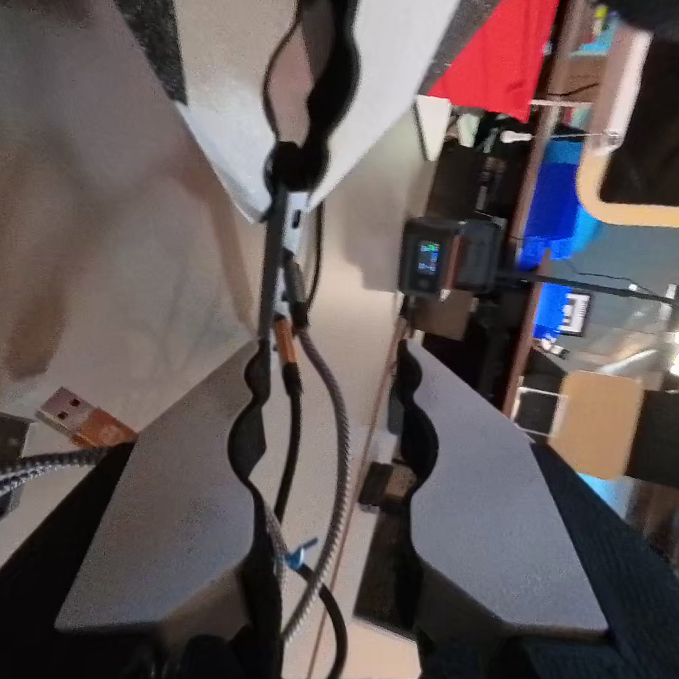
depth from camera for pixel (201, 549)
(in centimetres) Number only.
7.0
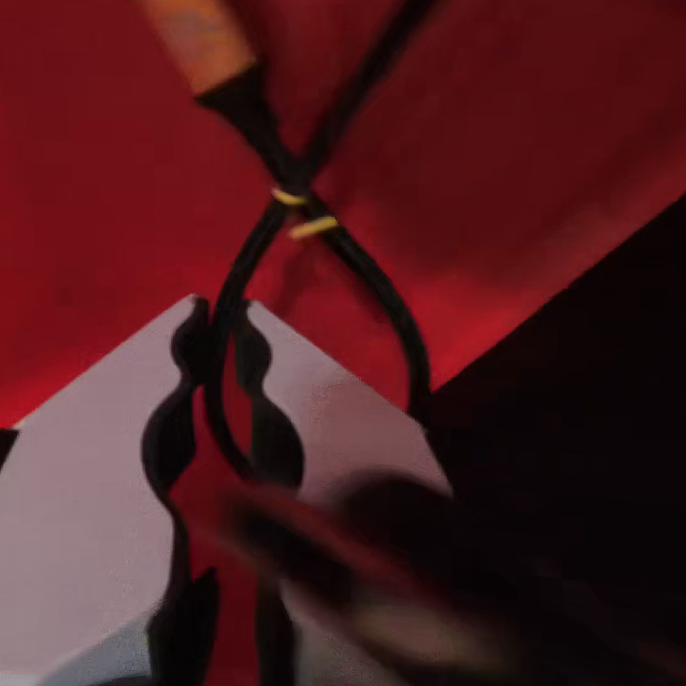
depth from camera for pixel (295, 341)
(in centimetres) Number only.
11.7
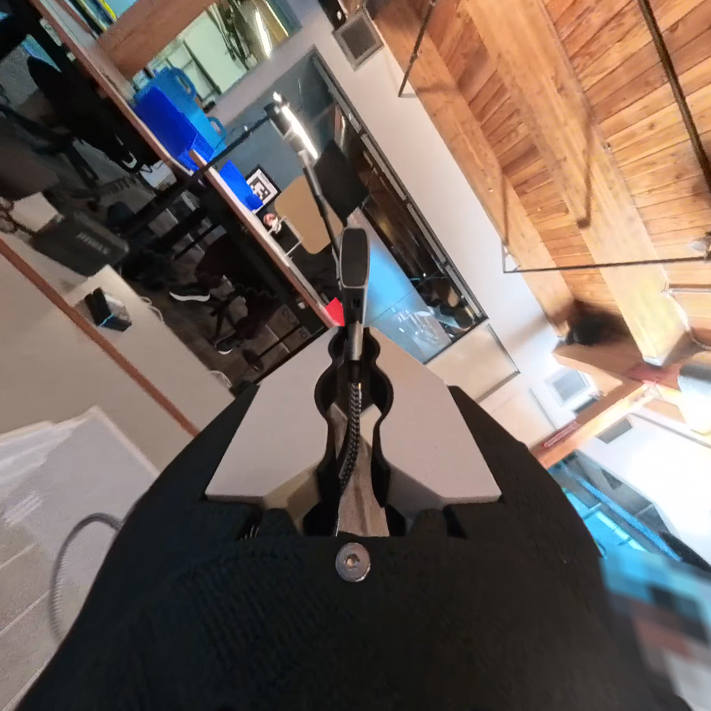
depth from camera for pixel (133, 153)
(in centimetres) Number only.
146.4
